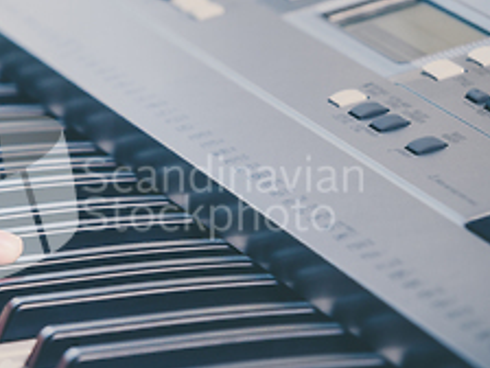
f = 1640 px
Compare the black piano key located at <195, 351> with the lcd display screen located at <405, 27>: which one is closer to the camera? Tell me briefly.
Looks like the black piano key.

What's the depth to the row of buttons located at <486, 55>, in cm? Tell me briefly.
53.8 cm, roughly.

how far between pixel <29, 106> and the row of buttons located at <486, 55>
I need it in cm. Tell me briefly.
Approximately 16.3 cm.

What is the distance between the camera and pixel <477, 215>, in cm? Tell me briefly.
About 47.7 cm from the camera.

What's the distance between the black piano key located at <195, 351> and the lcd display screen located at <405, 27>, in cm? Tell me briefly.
I'd say 15.9 cm.

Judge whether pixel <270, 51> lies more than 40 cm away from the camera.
yes

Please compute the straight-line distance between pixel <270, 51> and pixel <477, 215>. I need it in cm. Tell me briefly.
roughly 11.0 cm

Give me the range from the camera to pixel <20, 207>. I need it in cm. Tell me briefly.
Pixel <20, 207> sits about 54.0 cm away.

